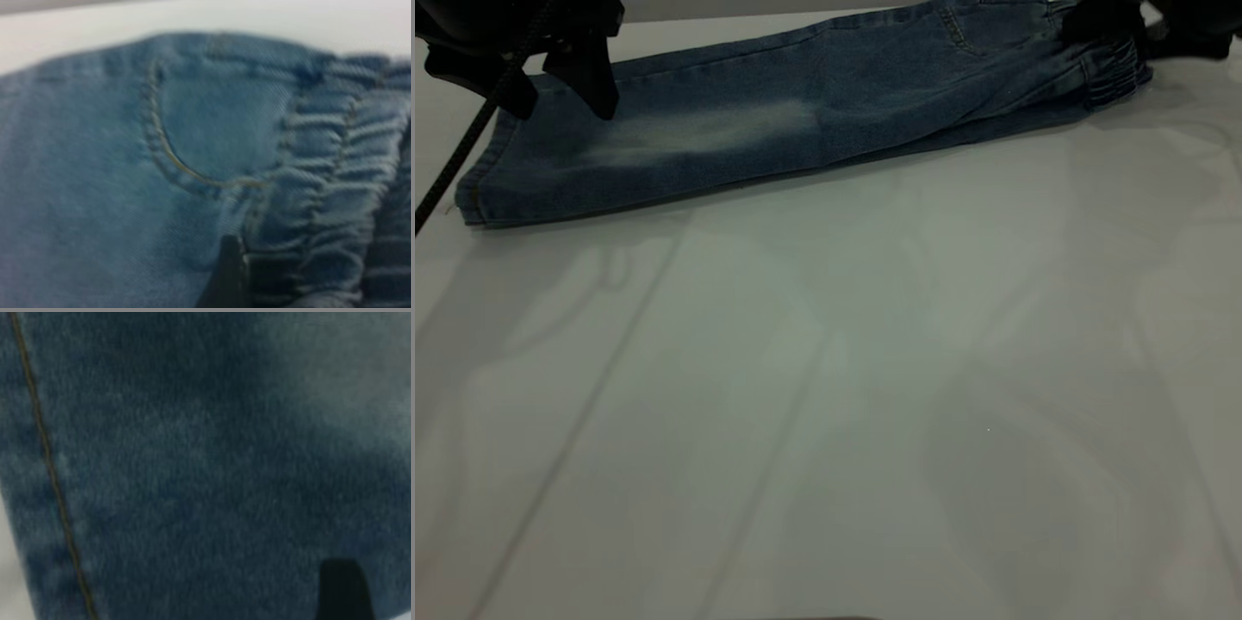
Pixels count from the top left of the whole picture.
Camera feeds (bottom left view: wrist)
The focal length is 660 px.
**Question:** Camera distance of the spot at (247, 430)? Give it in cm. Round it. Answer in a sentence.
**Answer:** In this image, the depth of the spot at (247, 430) is roughly 18 cm.

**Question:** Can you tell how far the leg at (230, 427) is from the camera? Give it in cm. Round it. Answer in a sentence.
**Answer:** In this image, the depth of the leg at (230, 427) is roughly 18 cm.

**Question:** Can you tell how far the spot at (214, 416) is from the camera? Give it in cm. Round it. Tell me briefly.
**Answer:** The depth of the spot at (214, 416) is 18 cm.

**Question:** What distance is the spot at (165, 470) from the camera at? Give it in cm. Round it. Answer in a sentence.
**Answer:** The picture puts the spot at (165, 470) at a depth of 17 cm.

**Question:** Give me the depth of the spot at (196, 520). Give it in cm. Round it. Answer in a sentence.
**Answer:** Relative to the camera, the spot at (196, 520) sits at a depth of 17 cm.

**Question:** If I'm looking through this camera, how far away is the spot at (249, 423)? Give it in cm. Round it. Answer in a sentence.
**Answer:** The camera is separated from the spot at (249, 423) by 18 cm.

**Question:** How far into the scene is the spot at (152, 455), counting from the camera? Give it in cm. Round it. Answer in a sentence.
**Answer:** The spot at (152, 455) appears at a camera distance of 18 cm.

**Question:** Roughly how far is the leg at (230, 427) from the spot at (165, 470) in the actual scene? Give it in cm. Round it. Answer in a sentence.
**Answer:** Between the leg at (230, 427) and the spot at (165, 470), the distance is 2 cm.

